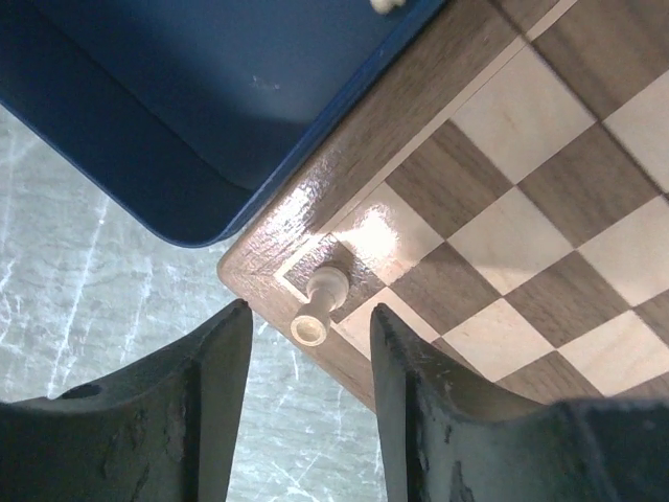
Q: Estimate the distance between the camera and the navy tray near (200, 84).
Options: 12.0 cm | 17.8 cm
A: 17.8 cm
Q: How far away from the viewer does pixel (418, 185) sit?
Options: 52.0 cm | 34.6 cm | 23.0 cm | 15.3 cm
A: 15.3 cm
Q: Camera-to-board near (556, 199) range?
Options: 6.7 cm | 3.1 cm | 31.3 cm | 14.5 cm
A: 14.5 cm
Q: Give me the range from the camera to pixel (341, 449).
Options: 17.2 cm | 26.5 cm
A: 26.5 cm
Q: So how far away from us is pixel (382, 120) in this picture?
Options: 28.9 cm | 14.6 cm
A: 14.6 cm
